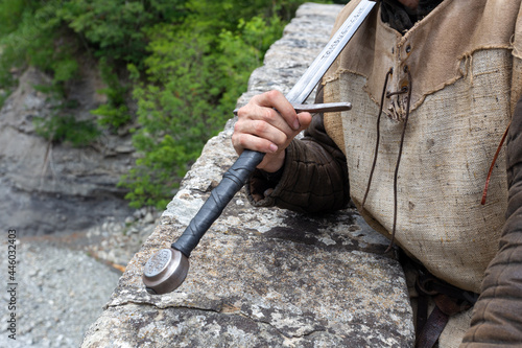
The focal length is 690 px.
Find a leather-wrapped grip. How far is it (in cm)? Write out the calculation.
Pixel: (218, 201)
Edge pixels: (180, 250), (256, 152)
Size in pixels = √((256 - 180)² + (250 - 152)²) = 124 px
True size ≈ 15.3 cm
Depth = focal length × true size / size in pixels = 690 × 15.3 / 124 = 85.1 cm
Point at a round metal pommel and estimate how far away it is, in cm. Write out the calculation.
Pixel: (165, 271)
Edge pixels: (146, 290), (182, 253)
Size in pixels = √((182 - 146)² + (290 - 253)²) = 52 px
True size ≈ 5.7 cm
Depth = focal length × true size / size in pixels = 690 × 5.7 / 52 = 75.6 cm
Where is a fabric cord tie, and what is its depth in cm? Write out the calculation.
Pixel: (401, 145)
Edge pixels: (384, 252), (405, 68)
Size in pixels = √((405 - 384)² + (252 - 68)²) = 185 px
True size ≈ 26.4 cm
Depth = focal length × true size / size in pixels = 690 × 26.4 / 185 = 98.5 cm
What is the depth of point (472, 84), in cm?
91.4
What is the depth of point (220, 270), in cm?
105.1
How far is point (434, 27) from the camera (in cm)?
94.4
